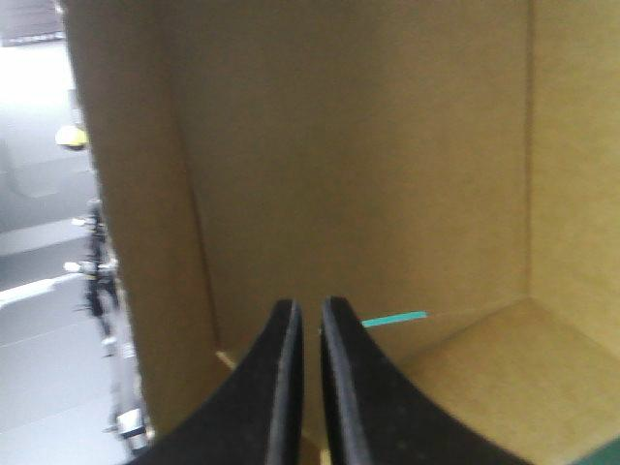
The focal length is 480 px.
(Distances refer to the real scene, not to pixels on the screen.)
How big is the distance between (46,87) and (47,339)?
61.75 inches

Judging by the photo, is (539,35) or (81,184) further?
(81,184)

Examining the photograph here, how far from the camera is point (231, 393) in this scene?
7.7 cm

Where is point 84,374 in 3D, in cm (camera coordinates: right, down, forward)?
(-132.5, 99.5, 289.9)

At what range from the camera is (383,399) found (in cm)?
7.4

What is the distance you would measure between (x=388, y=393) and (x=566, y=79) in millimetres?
193

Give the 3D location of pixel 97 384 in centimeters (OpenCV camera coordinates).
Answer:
(-123.1, 103.7, 285.6)

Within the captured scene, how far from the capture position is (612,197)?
0.21 meters

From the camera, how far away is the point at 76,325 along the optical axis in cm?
317.3

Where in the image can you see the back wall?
(368, 165)

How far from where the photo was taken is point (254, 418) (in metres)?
0.07

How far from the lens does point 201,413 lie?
7.1 cm

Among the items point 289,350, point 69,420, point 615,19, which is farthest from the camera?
point 69,420

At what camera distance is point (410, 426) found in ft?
0.22

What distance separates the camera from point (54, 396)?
276.0cm

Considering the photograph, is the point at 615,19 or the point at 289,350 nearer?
the point at 289,350

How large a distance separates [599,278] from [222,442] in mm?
216
